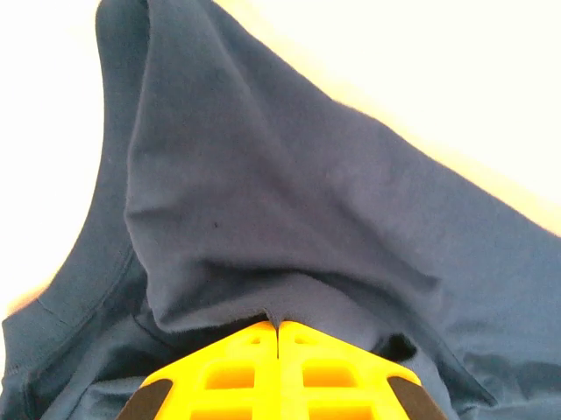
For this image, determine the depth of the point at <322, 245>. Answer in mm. 162 millimetres or so.
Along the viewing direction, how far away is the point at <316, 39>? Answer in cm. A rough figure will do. It's about 14 centimetres away.
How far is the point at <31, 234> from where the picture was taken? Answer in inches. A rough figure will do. Looks like 6 inches.
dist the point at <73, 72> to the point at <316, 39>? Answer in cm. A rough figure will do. It comes to 10 centimetres.
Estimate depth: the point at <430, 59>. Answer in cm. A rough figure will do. The depth is 16 centimetres.
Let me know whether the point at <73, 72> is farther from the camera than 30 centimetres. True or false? false
